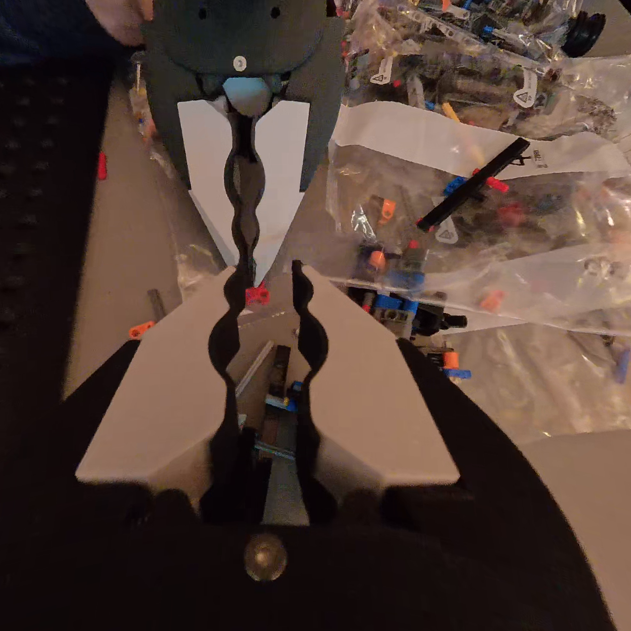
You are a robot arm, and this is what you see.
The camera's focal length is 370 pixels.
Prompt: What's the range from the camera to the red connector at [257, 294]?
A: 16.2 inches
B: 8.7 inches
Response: B

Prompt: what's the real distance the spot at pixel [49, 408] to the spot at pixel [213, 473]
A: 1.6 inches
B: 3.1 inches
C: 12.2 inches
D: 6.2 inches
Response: D

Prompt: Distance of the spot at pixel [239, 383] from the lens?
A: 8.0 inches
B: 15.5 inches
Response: A

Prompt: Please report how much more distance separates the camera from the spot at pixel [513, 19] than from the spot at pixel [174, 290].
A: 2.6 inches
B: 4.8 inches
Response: B

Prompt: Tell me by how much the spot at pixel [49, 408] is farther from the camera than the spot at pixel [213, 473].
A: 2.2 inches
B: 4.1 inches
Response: B

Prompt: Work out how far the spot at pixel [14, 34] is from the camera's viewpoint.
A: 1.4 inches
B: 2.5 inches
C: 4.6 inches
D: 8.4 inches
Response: D

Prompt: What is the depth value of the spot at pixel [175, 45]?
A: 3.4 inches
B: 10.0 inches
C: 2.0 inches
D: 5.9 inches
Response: D

